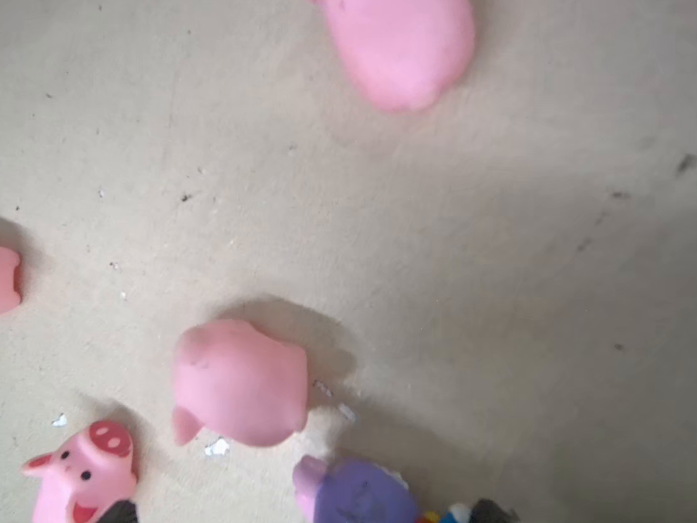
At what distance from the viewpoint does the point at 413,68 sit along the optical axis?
9.5 cm

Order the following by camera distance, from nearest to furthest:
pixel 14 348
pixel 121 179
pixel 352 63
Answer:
pixel 352 63
pixel 121 179
pixel 14 348

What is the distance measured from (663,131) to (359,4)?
0.234ft

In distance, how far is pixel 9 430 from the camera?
17.9 cm

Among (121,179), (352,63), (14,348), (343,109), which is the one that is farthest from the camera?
(14,348)

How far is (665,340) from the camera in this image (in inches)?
4.14

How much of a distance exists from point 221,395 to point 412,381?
0.054 m

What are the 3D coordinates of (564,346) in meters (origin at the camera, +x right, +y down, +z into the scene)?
(0.052, 0.020, 0.111)

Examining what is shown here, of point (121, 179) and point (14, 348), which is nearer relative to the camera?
point (121, 179)

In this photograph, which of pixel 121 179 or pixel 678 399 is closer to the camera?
pixel 678 399

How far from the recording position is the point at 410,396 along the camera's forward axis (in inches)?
4.84

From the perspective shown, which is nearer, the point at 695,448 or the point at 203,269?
the point at 695,448

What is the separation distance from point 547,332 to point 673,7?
70 mm

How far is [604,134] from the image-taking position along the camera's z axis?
106 mm

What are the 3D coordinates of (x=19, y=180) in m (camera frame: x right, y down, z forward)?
(-0.136, -0.031, 0.165)

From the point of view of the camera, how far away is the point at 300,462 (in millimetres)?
122

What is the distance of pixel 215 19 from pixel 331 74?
4.3 cm

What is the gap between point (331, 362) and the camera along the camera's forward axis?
0.425 feet

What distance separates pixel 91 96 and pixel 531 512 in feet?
0.618

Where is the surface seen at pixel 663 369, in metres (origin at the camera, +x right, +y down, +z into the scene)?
(0.071, 0.024, 0.106)

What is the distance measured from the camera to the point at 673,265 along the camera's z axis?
0.104m

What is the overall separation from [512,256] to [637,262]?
26 mm

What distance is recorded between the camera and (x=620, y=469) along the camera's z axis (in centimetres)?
10.9
